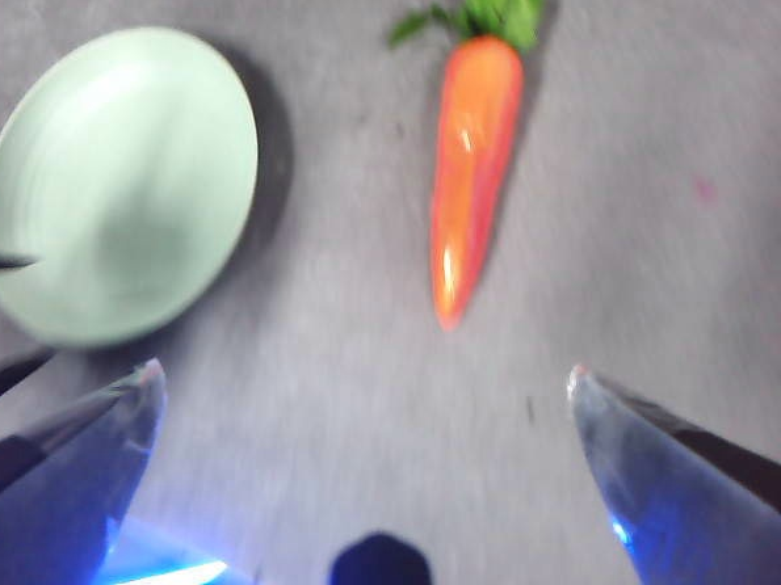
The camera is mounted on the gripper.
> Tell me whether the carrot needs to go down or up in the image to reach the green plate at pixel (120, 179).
down
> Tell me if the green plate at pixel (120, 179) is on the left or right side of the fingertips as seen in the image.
left
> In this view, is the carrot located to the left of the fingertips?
No
